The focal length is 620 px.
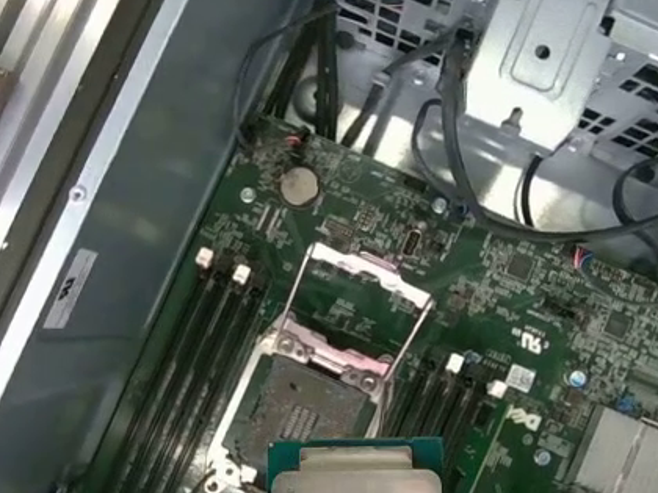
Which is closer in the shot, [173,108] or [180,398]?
[173,108]

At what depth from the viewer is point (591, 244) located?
33.6 cm

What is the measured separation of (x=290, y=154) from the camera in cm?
33.4

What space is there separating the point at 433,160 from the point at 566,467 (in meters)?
0.176

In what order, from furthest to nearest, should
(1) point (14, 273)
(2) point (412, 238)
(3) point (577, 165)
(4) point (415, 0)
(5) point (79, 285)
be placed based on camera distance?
(3) point (577, 165)
(2) point (412, 238)
(4) point (415, 0)
(5) point (79, 285)
(1) point (14, 273)

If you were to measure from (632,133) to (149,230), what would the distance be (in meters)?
0.245

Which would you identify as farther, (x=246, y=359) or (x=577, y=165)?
(x=577, y=165)

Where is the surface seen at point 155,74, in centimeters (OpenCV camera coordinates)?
(-5.2, -5.2, 18.9)

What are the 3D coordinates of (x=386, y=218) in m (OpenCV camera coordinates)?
(0.030, -0.014, 0.329)

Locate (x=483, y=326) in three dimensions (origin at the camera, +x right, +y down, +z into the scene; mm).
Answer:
(80, 42, 322)

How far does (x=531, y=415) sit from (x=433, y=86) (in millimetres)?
185

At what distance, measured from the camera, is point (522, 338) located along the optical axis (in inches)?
12.63

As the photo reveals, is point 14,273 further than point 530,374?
No

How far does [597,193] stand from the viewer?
34.5cm

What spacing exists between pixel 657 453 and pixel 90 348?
0.903ft

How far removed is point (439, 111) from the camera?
0.351m

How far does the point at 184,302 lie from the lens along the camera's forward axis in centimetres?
32.1

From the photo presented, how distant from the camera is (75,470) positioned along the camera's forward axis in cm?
30.8

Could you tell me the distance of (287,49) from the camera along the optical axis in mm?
351

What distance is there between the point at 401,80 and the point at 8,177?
231 millimetres

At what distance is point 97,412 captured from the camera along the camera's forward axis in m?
0.307

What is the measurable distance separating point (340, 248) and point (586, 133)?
148 mm

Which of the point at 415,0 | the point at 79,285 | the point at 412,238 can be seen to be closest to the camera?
the point at 79,285
